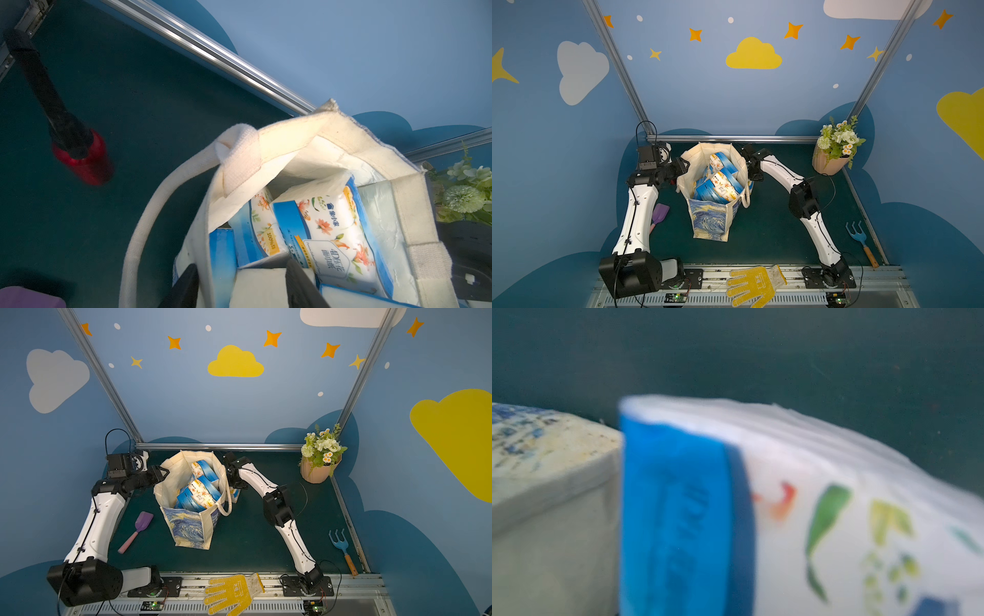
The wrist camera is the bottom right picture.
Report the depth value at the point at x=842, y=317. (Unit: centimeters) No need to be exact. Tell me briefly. Roughly 10 cm.
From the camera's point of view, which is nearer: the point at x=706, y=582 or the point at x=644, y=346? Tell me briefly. The point at x=706, y=582 is closer.
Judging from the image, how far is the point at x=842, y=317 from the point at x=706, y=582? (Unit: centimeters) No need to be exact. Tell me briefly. Straight line: 12 cm.
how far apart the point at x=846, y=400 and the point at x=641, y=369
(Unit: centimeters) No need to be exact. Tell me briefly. My estimate is 10 cm.
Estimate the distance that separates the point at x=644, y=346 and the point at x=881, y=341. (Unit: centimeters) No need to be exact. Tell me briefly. Around 11 cm, point to point.
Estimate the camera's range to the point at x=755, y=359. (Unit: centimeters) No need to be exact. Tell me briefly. I'd estimate 11 cm.
